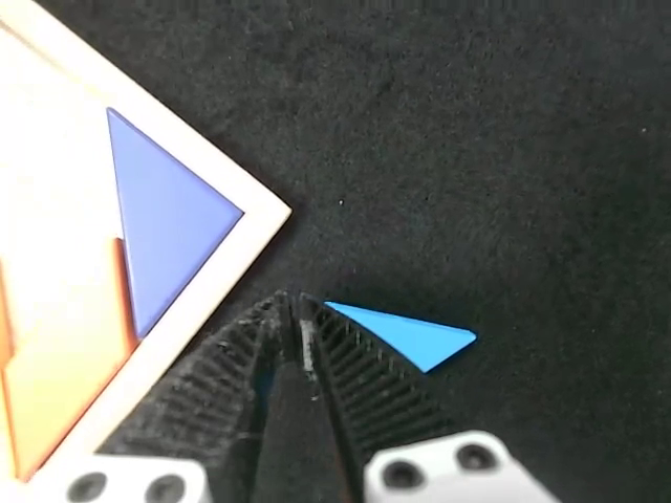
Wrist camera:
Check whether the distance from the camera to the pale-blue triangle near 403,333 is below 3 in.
no

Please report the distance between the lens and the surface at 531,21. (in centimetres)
15 cm

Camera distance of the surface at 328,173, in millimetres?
149 mm

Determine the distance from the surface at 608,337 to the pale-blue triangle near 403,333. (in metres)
0.07 m

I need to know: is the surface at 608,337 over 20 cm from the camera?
no

